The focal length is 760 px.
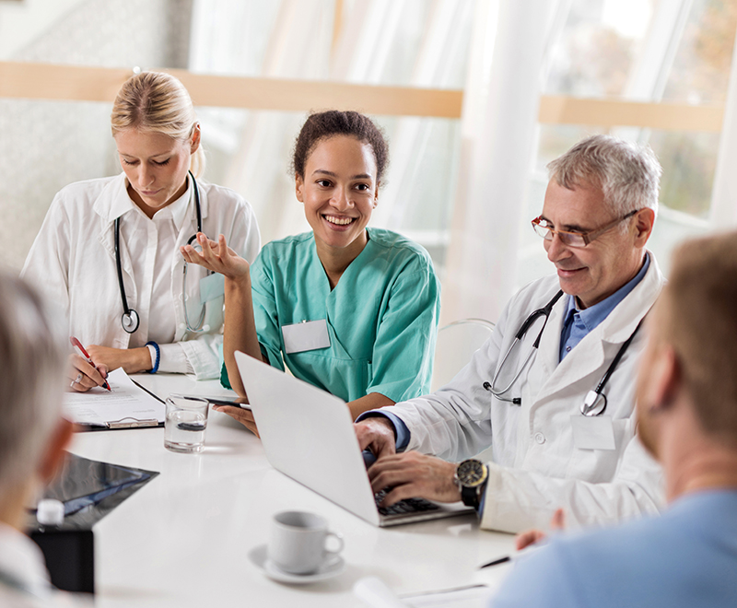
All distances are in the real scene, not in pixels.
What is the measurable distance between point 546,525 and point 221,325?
55.1 inches

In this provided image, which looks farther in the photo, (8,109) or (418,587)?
(8,109)

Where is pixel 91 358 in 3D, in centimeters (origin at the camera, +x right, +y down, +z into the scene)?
(-77, 15, 211)

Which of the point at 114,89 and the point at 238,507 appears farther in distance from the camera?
the point at 114,89

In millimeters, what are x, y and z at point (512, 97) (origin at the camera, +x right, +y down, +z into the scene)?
(659, -945, 3480)

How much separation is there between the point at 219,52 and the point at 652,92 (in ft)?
9.11

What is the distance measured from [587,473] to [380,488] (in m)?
0.41

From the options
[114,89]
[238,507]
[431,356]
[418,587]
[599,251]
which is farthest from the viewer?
[114,89]

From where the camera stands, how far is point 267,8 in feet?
15.1

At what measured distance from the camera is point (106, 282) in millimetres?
2342

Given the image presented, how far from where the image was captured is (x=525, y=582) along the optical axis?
2.33 ft

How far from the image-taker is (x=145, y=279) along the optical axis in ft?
7.72

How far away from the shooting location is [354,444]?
4.02ft

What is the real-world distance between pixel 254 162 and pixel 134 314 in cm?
200

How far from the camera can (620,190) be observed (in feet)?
5.16

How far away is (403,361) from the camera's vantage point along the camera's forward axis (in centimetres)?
203

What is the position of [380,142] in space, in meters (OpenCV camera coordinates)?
(0.03, -0.46, 2.17)

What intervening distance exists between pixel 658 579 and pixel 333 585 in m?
0.56

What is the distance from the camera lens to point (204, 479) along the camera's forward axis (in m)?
1.45

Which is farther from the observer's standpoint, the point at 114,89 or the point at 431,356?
the point at 114,89

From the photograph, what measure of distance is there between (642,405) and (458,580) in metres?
0.50

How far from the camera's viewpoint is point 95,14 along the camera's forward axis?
4.14m

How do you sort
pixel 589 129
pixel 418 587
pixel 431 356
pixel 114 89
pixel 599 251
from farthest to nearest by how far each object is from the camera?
pixel 589 129, pixel 114 89, pixel 431 356, pixel 599 251, pixel 418 587
